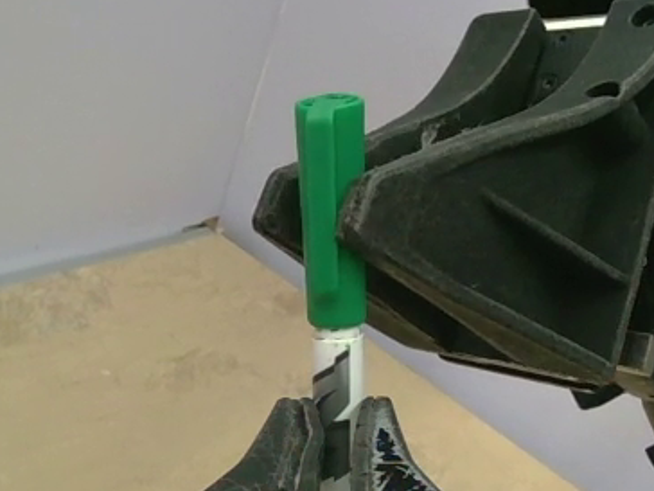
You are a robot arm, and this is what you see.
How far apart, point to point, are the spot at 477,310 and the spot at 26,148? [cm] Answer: Around 66.1 centimeters.
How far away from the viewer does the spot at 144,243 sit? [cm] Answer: Its depth is about 89.8 centimeters.
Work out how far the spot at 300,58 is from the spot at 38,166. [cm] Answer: 31.8 centimeters
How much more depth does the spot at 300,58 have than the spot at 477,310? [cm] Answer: 75.4 centimeters more distance.
